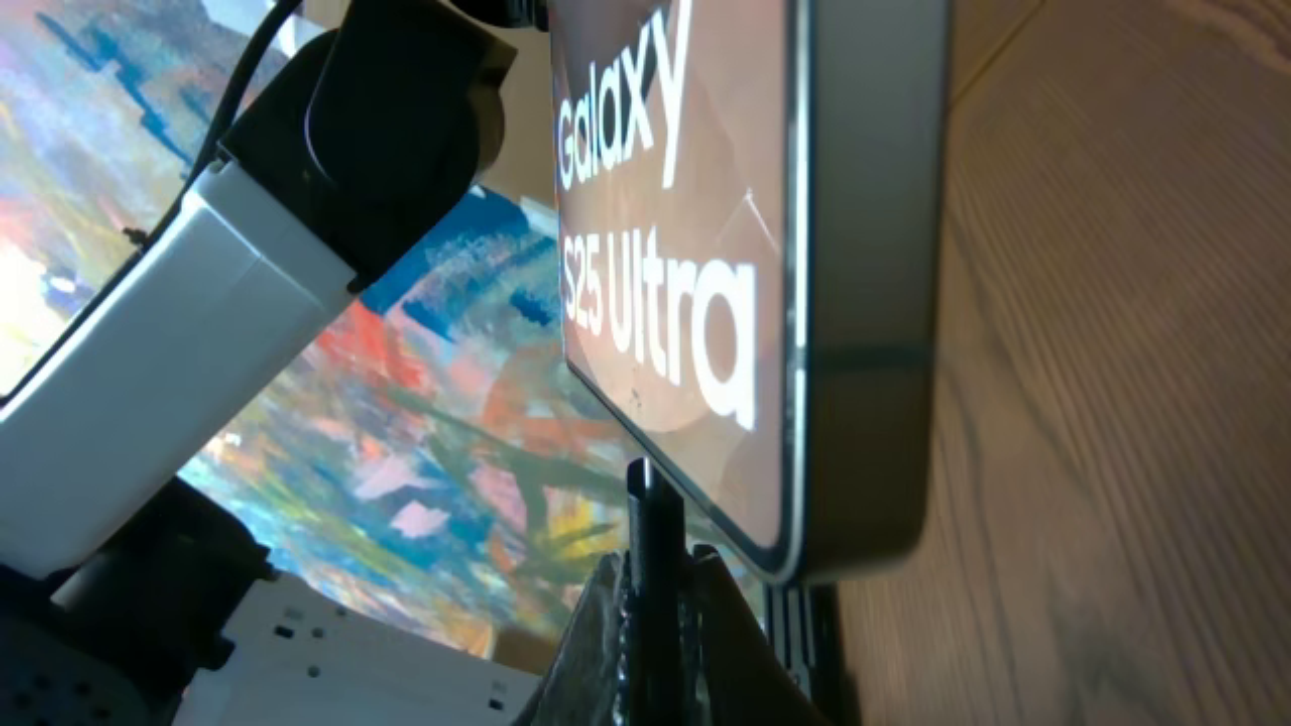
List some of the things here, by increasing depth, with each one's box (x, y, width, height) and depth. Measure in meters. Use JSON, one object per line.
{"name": "smartphone", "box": [549, 0, 399, 583], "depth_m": 0.037}
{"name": "colorful abstract painting", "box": [0, 0, 637, 655], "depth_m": 1.180}

